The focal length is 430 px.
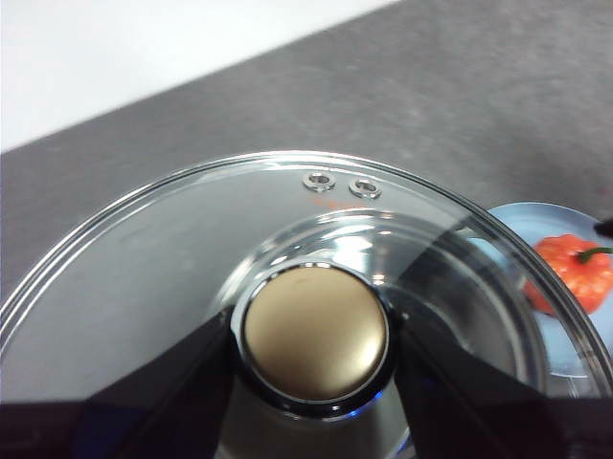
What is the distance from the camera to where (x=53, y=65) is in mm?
597

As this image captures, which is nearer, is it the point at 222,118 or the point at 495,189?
the point at 495,189

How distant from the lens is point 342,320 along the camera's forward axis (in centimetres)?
10.8

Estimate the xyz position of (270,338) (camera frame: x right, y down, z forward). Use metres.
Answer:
(-0.010, 0.027, 0.106)

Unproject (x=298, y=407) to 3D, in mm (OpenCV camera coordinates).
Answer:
(-3, 40, 99)

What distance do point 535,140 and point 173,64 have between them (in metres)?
0.551

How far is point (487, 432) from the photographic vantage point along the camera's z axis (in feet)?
0.232

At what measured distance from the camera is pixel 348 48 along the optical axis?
75.9cm

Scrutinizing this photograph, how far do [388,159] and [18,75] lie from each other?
509mm

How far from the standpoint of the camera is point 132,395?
3.18 inches

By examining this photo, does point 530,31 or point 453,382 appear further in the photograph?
point 530,31

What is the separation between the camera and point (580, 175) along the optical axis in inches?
21.94

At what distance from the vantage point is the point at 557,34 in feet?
2.423

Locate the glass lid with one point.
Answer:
(164,259)

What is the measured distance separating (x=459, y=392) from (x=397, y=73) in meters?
0.696

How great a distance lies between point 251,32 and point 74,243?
0.652 m

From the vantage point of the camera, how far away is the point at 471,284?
0.167 m

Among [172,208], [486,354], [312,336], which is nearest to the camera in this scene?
[312,336]
